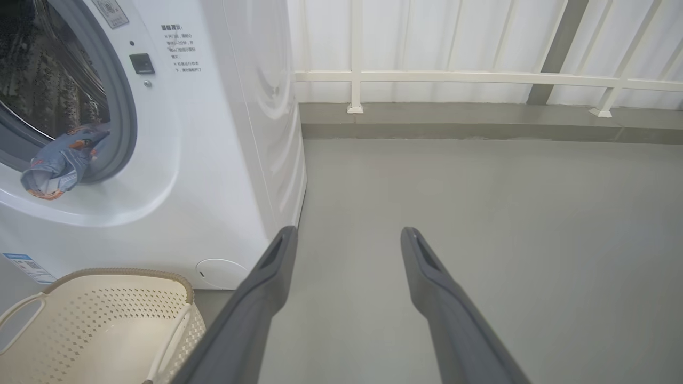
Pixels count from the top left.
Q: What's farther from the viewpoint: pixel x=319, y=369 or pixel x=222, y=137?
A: pixel x=319, y=369
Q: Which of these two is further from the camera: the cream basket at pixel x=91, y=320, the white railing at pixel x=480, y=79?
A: the white railing
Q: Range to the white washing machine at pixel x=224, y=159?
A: 359 mm
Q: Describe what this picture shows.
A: A gripper's two grey fingers reach over a grey floor beside a white front-loading washing machine with a blue patterned cloth hanging from its opening, a cream basket in front of it and a white railing behind.
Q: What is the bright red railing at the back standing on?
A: The railing is white, not red, and it stands on a low grey ledge.
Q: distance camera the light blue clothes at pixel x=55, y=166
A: 355 mm
